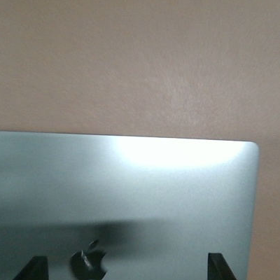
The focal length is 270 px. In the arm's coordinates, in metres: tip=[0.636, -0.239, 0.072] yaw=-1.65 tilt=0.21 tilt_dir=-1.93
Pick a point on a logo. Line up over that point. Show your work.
Logo: at (87, 267)
Spot straight below the gripper: (117, 218)
Offset right in the picture ≈ -0.028 m
Offset up in the picture ≈ -0.041 m
Picture right, in the arm's axes = (cos(yaw), sin(yaw)) = (cos(-1.65), sin(-1.65)) = (-0.079, -0.997)
Picture up, in the arm's axes = (-sin(yaw), cos(yaw)) = (0.997, -0.079)
Move = offset right × picture right + offset up × picture up = -0.028 × (-0.079, -0.997) + (-0.041) × (0.997, -0.079) = (-0.039, 0.031) m
Goal = tip + move = (0.636, -0.239) + (-0.039, 0.031) = (0.597, -0.208) m
Length of the move = √((-0.039)² + 0.031²) = 0.050 m
Lined up already (within 0.02 m)? 0.050 ≥ 0.02, so no
